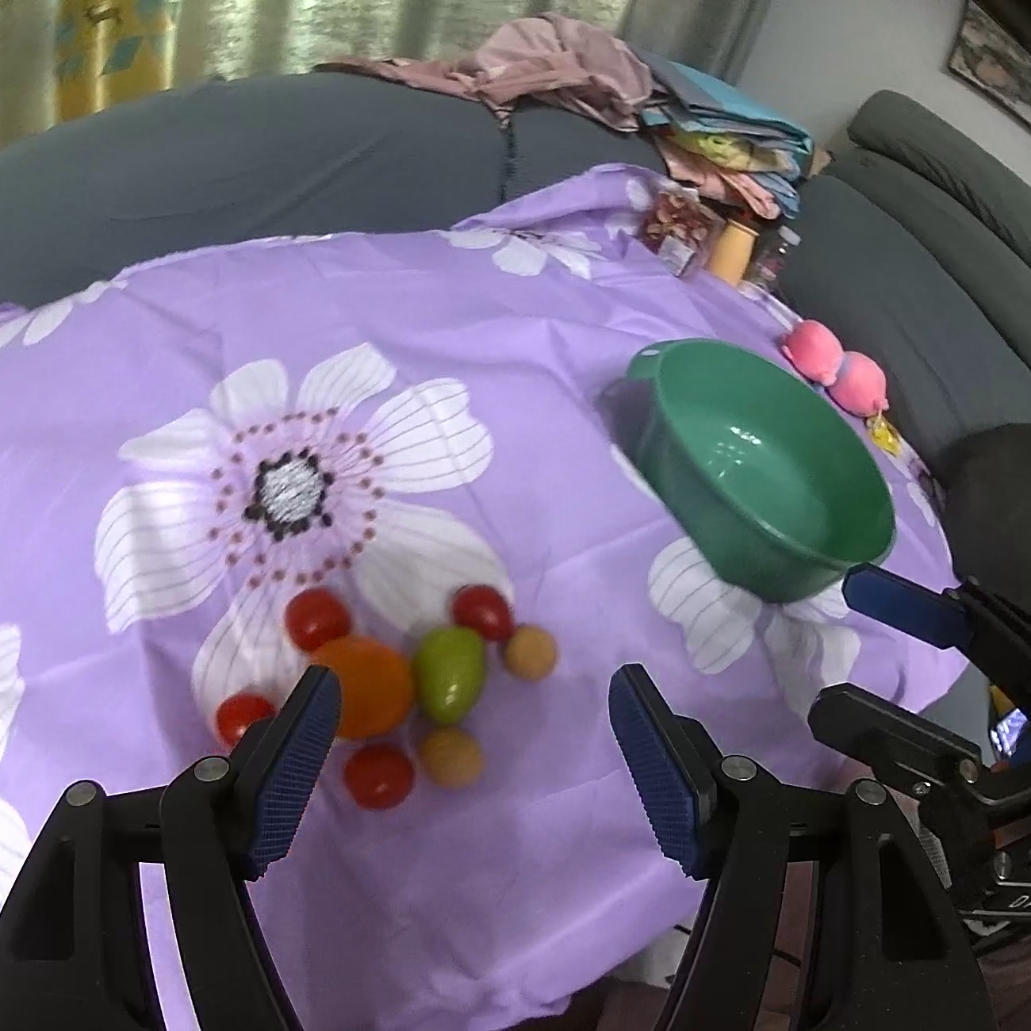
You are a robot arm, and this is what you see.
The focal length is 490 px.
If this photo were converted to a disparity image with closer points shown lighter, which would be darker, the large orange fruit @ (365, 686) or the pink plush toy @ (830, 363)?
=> The pink plush toy.
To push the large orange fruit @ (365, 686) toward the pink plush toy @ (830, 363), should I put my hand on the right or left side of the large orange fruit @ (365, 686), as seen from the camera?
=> Left.
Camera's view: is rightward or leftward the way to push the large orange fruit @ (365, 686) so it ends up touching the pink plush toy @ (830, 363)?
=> Rightward.
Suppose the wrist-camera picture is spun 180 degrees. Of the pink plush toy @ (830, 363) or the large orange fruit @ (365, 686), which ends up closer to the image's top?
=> The large orange fruit.
